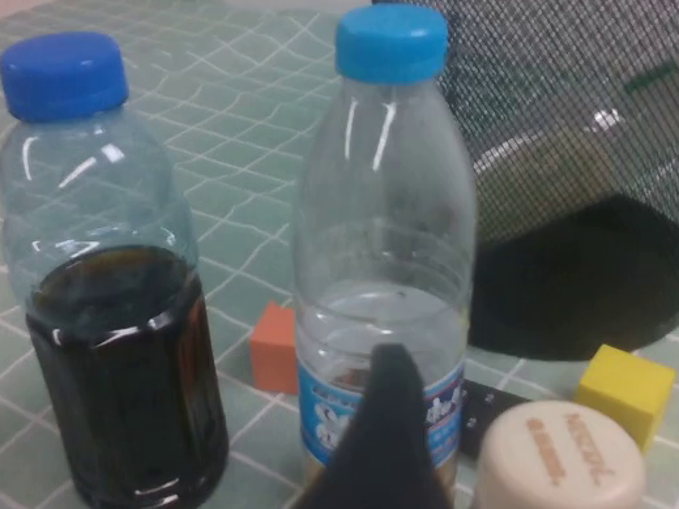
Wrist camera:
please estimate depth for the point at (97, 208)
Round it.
Maybe 0.30 m.
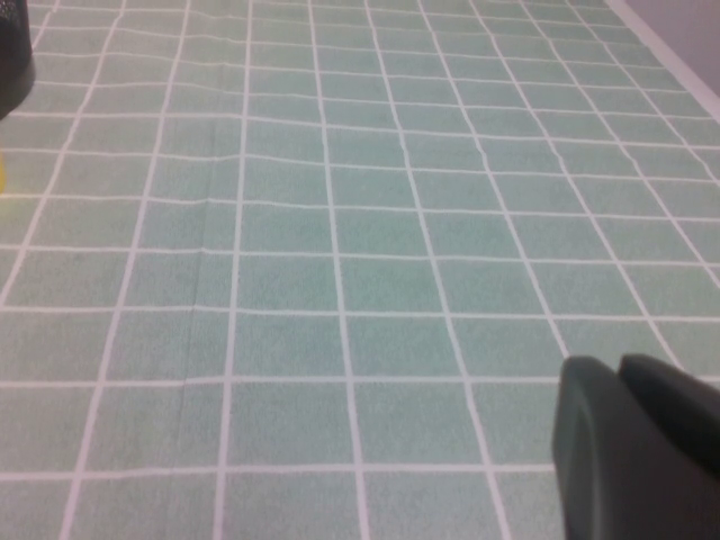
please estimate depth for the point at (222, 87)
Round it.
Maybe 0.48 m.
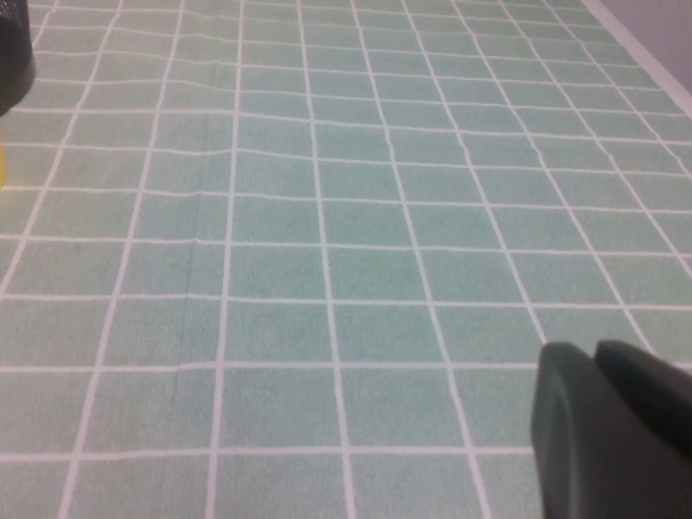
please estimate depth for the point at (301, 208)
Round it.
Maybe 0.38 m.
